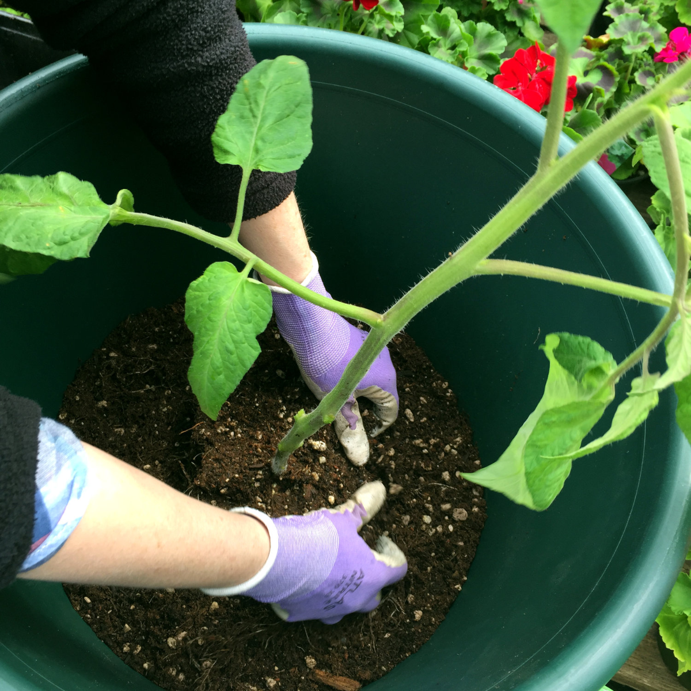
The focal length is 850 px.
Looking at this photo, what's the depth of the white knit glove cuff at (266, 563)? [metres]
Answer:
0.773
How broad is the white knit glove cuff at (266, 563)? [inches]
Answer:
3.0
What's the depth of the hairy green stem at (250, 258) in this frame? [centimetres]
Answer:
58.8
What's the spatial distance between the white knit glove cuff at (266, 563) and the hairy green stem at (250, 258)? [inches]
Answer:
12.6
